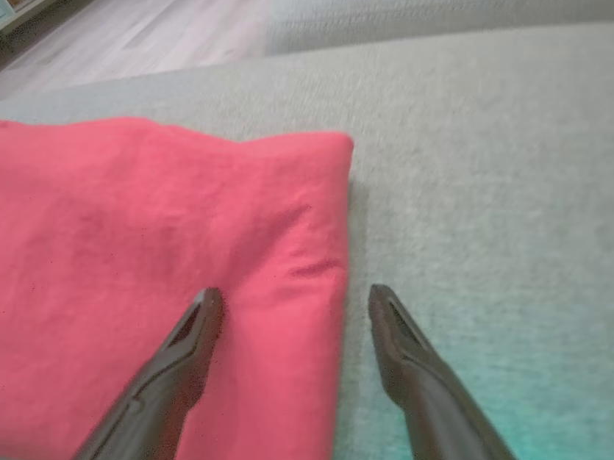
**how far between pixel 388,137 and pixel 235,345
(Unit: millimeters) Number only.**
118

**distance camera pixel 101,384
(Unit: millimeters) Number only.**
89

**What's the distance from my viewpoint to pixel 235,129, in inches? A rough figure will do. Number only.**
8

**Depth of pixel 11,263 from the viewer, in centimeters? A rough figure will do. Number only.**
10

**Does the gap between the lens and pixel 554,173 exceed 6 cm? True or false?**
true

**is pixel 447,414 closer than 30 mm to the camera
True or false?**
false

